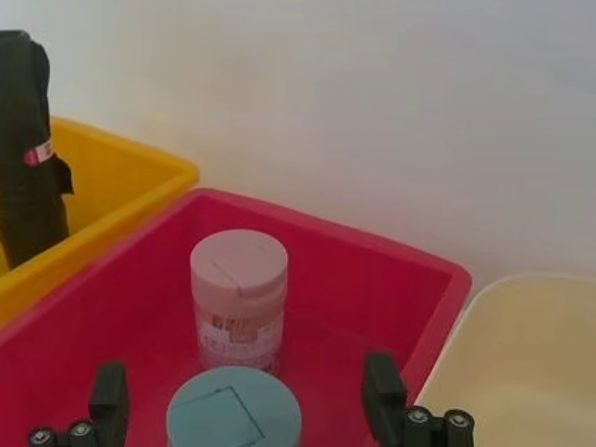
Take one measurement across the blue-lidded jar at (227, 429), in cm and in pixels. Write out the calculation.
Real span ≈ 4.7 cm
Edges: (166, 435), (301, 422)
Span in the image = √((301 - 166)² + (435 - 422)²) = 136 px
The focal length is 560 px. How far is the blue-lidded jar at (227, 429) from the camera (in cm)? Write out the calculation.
Depth = focal length × real span / span in the image = 560 × 4.7 / 136 = 19.4 cm
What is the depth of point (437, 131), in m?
0.336
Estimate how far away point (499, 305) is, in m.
0.275
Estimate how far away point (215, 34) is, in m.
0.399
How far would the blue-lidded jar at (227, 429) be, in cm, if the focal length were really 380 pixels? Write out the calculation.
Depth = focal length × real span / span in the image = 380 × 4.7 / 136 = 13.1 cm
